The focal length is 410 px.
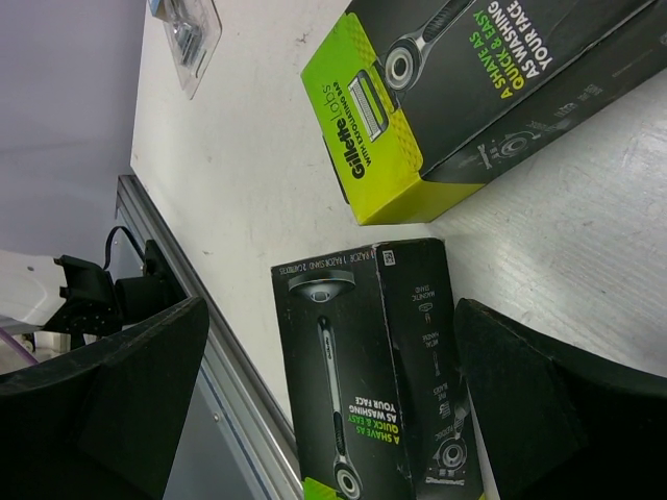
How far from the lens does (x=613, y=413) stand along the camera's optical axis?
2.48 inches

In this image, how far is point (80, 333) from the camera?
0.483 m

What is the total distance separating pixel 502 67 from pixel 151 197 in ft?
1.862

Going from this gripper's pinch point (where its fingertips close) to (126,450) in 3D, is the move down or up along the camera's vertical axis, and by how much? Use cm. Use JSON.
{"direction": "down", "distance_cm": 2.7}

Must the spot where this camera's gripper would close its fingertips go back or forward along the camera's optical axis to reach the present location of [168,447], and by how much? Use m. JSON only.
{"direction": "back", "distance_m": 0.035}

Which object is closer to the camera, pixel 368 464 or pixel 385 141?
pixel 385 141

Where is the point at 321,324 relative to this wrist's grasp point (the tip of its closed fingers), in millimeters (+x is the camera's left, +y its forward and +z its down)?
(3, 79, 23)

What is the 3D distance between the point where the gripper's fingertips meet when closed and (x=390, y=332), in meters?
0.055

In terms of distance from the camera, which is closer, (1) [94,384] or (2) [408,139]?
(1) [94,384]

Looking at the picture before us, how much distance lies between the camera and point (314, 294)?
0.231 m

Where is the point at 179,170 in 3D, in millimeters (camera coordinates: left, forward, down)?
(192, 517, -99)

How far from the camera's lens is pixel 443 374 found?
20.5 cm

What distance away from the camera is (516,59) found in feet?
0.448

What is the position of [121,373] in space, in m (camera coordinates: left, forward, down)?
(0.046, 0.090, 0.028)

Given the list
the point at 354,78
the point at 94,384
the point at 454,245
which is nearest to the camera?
the point at 94,384

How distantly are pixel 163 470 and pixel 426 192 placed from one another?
0.471ft

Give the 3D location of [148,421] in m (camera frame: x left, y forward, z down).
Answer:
(0.046, 0.102, 0.044)

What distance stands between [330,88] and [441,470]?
0.196 metres

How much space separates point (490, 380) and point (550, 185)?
109mm

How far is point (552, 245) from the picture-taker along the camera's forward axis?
0.600 ft

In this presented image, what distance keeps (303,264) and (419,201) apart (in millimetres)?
78

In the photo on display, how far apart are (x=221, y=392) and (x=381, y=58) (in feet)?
1.336

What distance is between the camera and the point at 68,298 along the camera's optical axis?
457 millimetres

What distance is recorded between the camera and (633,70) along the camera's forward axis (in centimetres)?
13.9

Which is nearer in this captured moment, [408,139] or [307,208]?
[408,139]

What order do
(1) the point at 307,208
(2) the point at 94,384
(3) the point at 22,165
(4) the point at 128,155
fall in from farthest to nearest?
(4) the point at 128,155 > (3) the point at 22,165 > (1) the point at 307,208 > (2) the point at 94,384

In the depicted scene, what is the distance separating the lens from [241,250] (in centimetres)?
40.8
